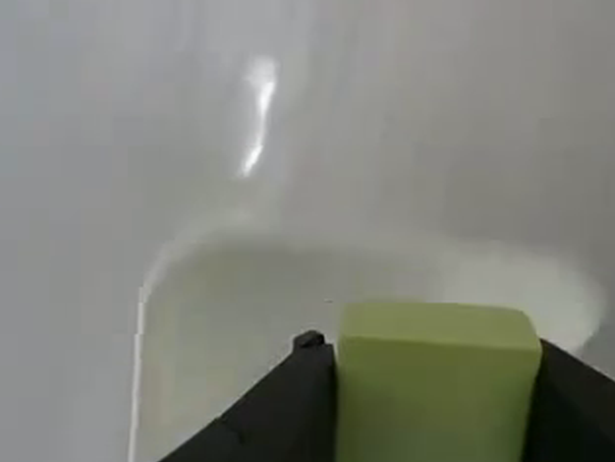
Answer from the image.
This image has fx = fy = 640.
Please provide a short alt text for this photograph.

Green block between black gripper fingers

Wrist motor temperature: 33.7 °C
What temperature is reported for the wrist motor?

The reported wrist motor temperature is 33.7 °C.

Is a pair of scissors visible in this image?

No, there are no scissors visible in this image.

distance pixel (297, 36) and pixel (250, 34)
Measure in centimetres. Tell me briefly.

About 2.0 cm, straight-line.

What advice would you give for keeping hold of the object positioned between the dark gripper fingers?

Maintain a steady, moderate grip.

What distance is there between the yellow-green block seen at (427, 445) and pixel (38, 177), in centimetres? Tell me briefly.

Looks like 20.1 cm.

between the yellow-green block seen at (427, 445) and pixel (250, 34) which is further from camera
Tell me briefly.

It's pixel (250, 34).

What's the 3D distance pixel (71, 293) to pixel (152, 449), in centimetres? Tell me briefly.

Looks like 6.9 cm.

